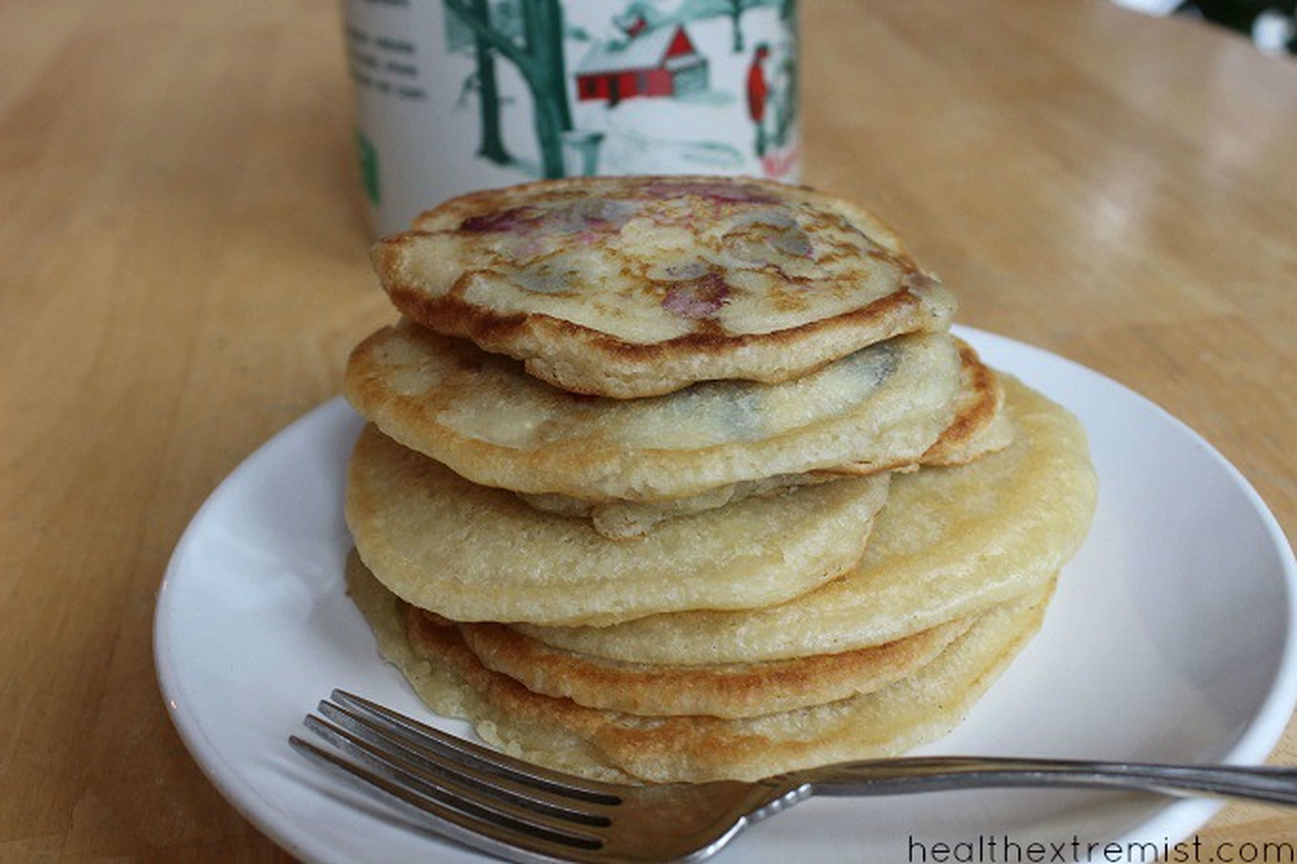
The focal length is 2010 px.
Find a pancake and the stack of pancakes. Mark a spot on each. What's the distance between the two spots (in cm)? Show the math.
Pancake: at (693, 735), depth ≈ 32.5 cm
Stack of pancakes: at (695, 481), depth ≈ 31.3 cm
Gap across the image ≈ 4.1 cm
Depth gap = 32.5 − 31.3 = 1.2 cm
Straight-line distance = √(gap across the image² + depth gap²) = √(4.1² + 1.2²) = 4.3 cm
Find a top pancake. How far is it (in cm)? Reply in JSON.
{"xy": [660, 281], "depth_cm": 34.4}
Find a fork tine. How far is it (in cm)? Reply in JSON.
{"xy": [454, 777], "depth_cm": 31.2}
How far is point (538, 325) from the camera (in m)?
0.323
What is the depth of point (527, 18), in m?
0.481
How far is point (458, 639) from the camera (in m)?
0.348
